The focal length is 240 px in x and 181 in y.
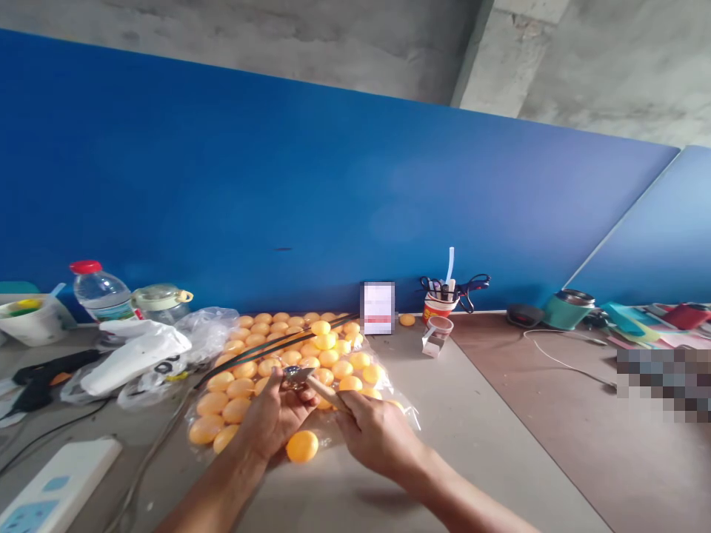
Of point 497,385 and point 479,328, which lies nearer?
point 497,385

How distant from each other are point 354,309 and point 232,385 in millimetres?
303

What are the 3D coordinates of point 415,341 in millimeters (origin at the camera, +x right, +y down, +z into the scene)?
(142, 235, 552)

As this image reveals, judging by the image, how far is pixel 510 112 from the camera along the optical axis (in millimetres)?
1848

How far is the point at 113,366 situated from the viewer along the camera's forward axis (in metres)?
0.382

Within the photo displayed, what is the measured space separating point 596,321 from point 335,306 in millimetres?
793

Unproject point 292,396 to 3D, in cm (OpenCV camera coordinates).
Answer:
(-9.3, 25.6, 35.0)

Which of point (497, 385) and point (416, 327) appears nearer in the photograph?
point (497, 385)

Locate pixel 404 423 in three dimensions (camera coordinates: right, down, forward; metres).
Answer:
(0.060, 0.256, 0.286)

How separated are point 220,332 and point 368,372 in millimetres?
308

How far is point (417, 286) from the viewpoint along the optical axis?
58.1cm

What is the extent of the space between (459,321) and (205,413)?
0.590 meters

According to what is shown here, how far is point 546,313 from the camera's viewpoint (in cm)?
65.7

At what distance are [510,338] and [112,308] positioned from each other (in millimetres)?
877

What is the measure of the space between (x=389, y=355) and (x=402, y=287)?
204 mm

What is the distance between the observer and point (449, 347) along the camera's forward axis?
542 mm

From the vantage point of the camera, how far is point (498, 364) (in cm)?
50.8

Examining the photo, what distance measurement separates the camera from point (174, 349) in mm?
409

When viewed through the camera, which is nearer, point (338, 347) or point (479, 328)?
point (338, 347)

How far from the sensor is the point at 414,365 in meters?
0.484

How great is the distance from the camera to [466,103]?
5.792 feet
